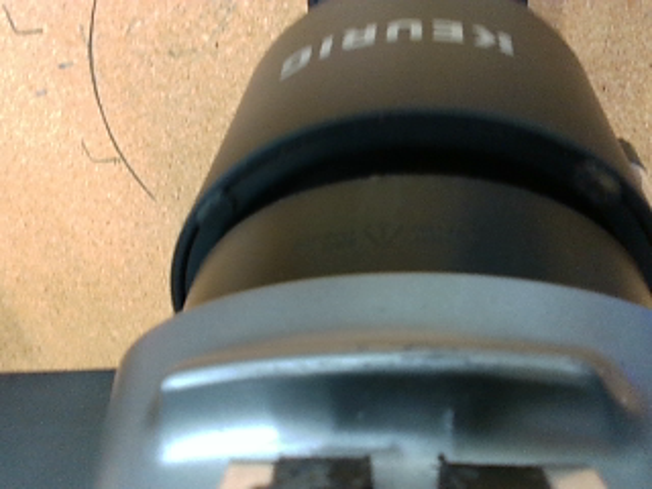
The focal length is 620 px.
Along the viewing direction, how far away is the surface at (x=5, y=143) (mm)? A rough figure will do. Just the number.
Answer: 467
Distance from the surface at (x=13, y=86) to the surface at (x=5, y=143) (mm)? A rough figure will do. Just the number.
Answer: 51
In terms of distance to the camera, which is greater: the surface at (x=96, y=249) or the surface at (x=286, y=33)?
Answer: surface at (x=96, y=249)
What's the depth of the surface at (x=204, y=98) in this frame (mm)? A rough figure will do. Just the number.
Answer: 427
